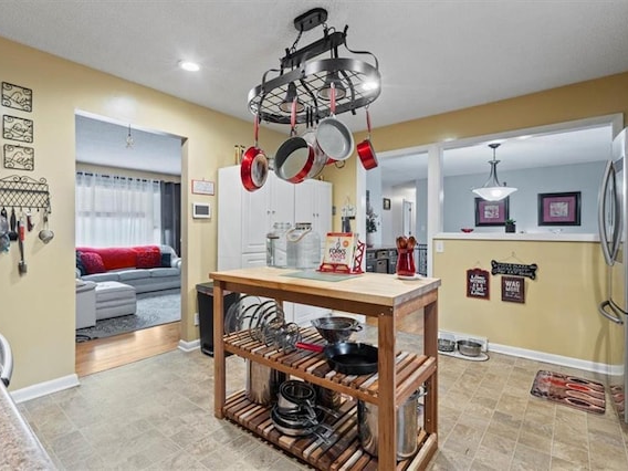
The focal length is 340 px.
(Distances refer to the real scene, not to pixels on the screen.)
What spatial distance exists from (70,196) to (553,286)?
409cm

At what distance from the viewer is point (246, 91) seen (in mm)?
3098

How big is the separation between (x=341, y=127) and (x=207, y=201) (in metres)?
2.15

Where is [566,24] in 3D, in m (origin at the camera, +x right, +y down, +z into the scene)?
(1.53, -1.28, 2.14)

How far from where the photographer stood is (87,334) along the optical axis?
374 centimetres

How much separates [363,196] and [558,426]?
295 cm

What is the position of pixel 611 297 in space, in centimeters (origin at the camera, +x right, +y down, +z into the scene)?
(223, 47, 265)

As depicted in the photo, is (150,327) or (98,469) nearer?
(98,469)

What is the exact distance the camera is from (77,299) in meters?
3.82

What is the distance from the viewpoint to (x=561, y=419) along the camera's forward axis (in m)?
2.17

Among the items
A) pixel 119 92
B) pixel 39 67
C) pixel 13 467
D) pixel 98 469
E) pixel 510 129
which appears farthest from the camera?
pixel 510 129

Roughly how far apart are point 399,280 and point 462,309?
224 centimetres

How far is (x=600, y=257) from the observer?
9.59ft

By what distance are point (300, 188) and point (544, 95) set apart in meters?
2.49

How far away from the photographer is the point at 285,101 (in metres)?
1.88

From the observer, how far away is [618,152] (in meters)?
2.16

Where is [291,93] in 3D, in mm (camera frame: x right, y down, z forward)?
(-123, -760, 1838)

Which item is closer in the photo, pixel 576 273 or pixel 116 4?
pixel 116 4

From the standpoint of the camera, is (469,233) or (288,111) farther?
(469,233)

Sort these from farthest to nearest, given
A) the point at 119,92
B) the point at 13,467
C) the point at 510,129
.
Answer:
the point at 510,129 > the point at 119,92 > the point at 13,467

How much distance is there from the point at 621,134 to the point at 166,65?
3.06m

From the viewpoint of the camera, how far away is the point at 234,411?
205 centimetres

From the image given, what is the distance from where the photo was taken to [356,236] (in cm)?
192
